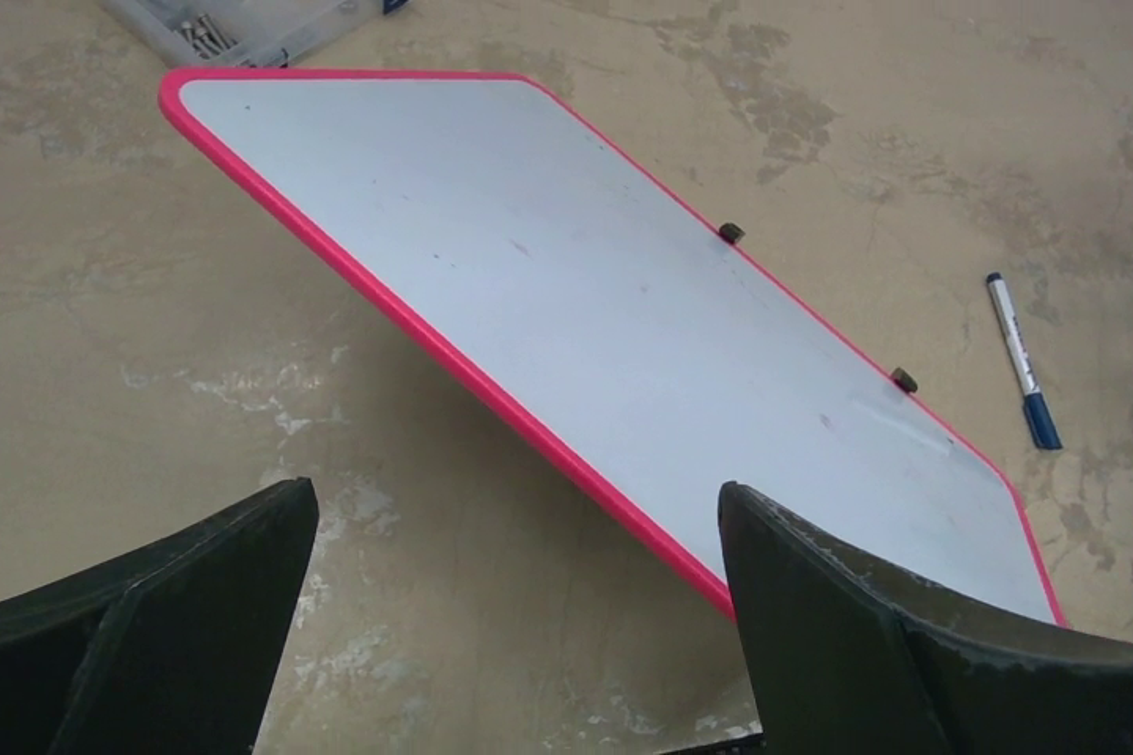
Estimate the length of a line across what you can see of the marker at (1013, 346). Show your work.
True size: about 13.9 cm
Endpoints: (989, 275), (1049, 449)
Apparent size = sqrt((1049 - 989)^2 + (449 - 275)^2) = 184 px
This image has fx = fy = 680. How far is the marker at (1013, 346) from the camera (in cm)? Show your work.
Distance from the camera = focal length * true size / apparent size = 680 * 13.9 / 184 = 51.4 cm
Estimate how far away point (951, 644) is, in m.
0.066
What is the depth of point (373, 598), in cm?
35.0
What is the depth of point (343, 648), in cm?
33.8
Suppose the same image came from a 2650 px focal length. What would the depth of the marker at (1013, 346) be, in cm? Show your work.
Distance from the camera = focal length * true size / apparent size = 2650 * 13.9 / 184 = 200.2 cm
